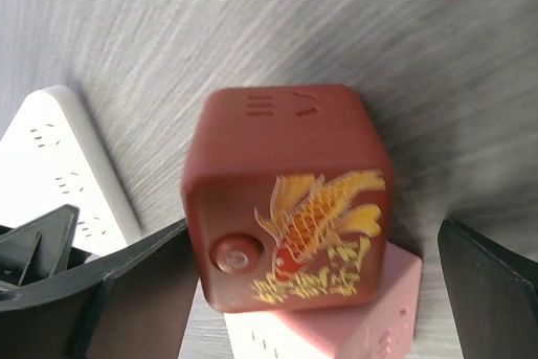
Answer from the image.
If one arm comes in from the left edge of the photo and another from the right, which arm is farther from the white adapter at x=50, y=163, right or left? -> right
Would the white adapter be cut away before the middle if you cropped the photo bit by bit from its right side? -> no
